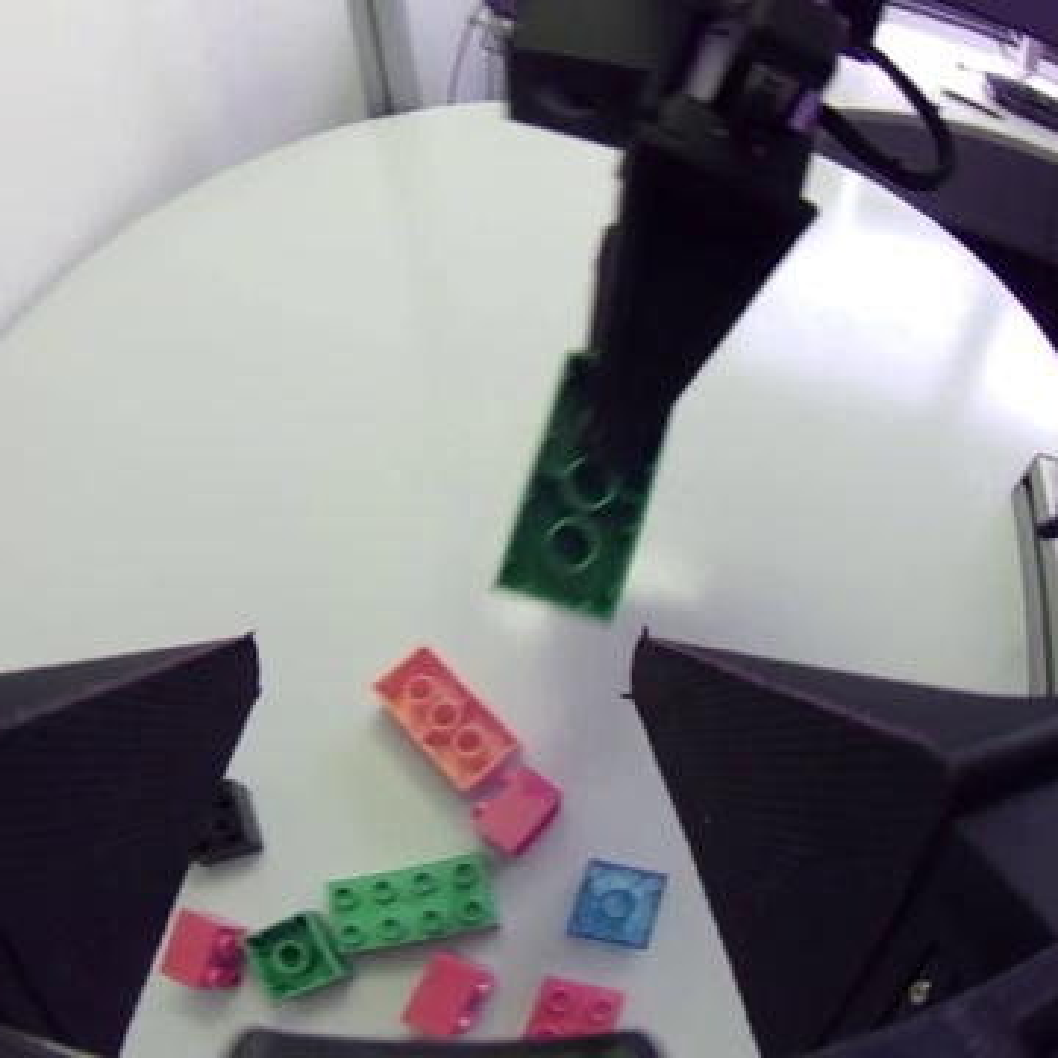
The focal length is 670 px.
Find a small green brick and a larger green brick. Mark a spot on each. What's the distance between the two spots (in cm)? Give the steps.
Small green brick: at (427, 900), depth ≈ 21.7 cm
Larger green brick: at (583, 495), depth ≈ 22.0 cm
Gap across the image ≈ 16.3 cm
Depth gap = 22.0 − 21.7 = 0.3 cm
Total distance = √(gap across the image² + depth gap²) = √(16.3² + 0.3²) = 16.3 cm
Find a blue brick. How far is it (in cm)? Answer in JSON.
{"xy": [618, 900], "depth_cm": 20.8}
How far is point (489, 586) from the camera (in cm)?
32.7
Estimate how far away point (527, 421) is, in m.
0.393
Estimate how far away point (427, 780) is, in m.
0.268
